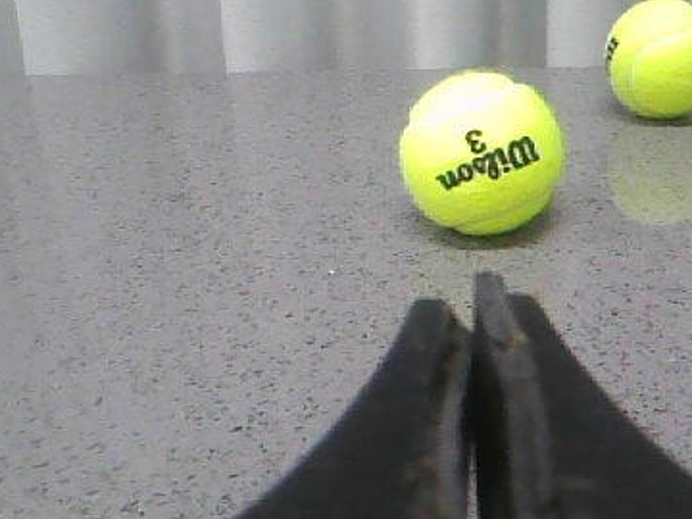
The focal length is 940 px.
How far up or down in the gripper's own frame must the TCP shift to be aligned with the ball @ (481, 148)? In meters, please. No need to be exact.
0.05 down
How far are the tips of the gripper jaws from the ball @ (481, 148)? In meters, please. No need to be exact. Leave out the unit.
0.24
